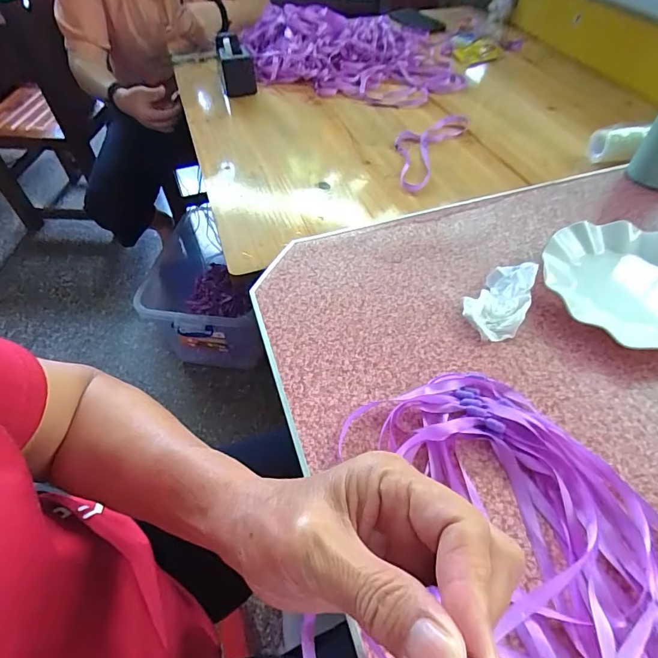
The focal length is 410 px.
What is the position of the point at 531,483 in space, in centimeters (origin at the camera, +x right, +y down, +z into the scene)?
(15.7, 12.0, 32.1)

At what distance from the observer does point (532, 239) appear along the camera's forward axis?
506 mm

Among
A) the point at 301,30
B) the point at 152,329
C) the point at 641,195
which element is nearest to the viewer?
the point at 641,195

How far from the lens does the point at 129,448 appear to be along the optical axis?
0.890 feet

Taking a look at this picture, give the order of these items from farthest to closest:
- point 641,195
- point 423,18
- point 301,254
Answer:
point 423,18 → point 641,195 → point 301,254

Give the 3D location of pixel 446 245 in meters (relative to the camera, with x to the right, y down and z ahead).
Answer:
(0.142, -0.101, 0.499)

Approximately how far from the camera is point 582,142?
662 mm

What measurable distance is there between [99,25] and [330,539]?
134.8 centimetres

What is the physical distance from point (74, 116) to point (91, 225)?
43.6 centimetres

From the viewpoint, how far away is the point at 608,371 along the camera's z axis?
38.6 cm

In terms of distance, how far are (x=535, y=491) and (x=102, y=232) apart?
1.760 m

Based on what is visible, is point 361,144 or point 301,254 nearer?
point 301,254

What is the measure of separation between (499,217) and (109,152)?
4.479 ft

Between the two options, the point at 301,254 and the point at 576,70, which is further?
the point at 576,70

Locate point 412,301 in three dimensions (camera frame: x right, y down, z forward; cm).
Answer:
(9.0, -3.0, 44.7)

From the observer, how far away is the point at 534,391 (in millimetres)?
375

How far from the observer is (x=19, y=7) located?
114.5 cm

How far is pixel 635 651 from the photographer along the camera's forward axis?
0.245 metres

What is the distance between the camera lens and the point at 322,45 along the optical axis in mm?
874

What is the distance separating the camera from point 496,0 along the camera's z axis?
951mm

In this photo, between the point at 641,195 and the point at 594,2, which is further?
the point at 594,2

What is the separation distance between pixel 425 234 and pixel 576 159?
34.3 cm

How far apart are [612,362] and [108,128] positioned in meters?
1.519
